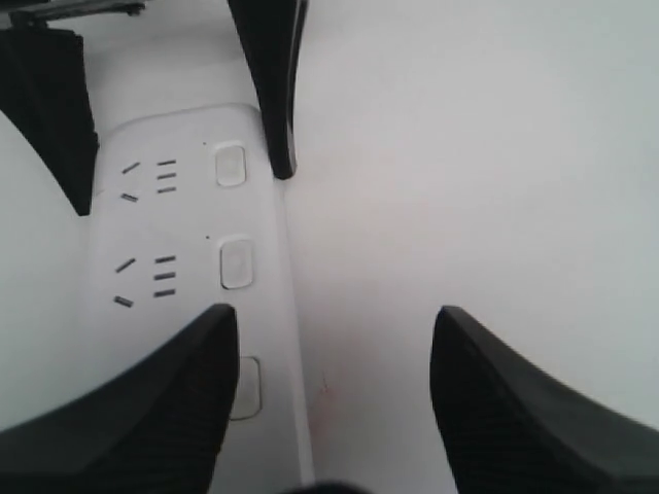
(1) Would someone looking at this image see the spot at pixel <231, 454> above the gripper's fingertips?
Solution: no
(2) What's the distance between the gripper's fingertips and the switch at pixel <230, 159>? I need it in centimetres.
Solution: 10.6 centimeters
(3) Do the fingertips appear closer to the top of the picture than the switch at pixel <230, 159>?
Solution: no
